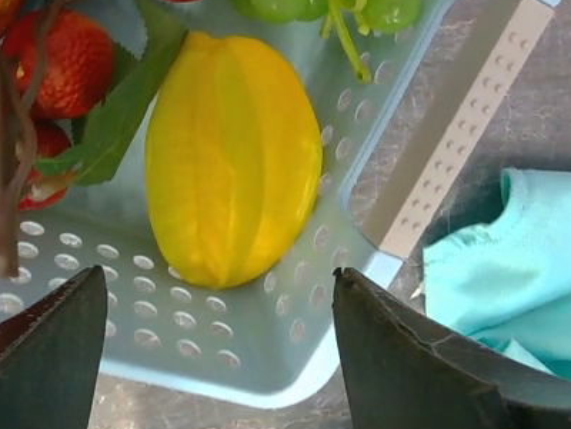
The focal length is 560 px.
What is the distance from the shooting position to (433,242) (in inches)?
11.00

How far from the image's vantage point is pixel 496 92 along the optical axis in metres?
0.159

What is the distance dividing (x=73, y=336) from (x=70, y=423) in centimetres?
1.8

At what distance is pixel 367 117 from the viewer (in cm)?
19.4

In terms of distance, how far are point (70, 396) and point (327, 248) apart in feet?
0.347

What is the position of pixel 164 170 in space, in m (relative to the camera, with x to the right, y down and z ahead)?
(-0.040, -0.014, 0.182)

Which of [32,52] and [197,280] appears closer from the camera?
[32,52]

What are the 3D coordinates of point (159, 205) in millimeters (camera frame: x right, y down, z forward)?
(-44, -3, 191)

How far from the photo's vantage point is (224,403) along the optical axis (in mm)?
291

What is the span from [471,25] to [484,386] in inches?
4.88

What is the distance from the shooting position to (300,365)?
0.608ft

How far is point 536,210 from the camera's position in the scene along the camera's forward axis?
25.4cm

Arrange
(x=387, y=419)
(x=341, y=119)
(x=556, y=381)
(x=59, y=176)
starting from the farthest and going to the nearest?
(x=341, y=119) > (x=59, y=176) > (x=387, y=419) > (x=556, y=381)

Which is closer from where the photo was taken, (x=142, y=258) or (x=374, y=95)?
(x=374, y=95)

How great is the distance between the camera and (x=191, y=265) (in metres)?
0.205

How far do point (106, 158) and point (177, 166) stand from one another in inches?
1.26

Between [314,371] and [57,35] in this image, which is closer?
[57,35]

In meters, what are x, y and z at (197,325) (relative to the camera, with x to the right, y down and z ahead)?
(-0.031, 0.039, 0.196)

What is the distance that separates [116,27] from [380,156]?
0.346ft

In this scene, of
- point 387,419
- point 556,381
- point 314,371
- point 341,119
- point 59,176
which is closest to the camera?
point 556,381

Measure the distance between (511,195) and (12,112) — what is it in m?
0.203

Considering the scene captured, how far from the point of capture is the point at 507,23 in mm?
154

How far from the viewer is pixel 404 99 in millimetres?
187
